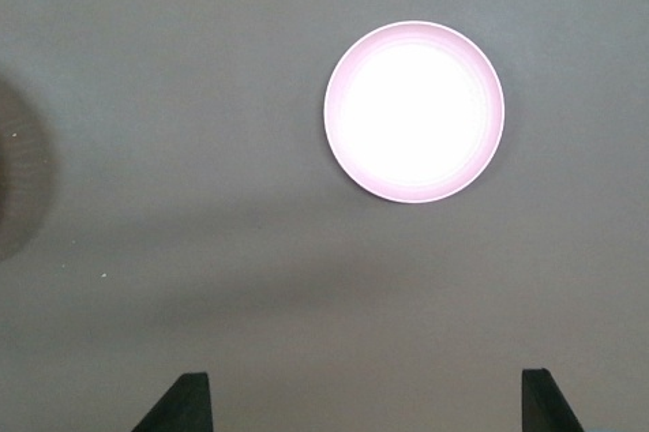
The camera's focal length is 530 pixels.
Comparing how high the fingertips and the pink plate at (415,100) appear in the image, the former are lower.
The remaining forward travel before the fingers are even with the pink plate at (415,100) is 17.1 inches.
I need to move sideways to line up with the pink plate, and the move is 1.2 inches to the right.
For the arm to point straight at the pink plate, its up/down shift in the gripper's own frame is 4.2 inches up.
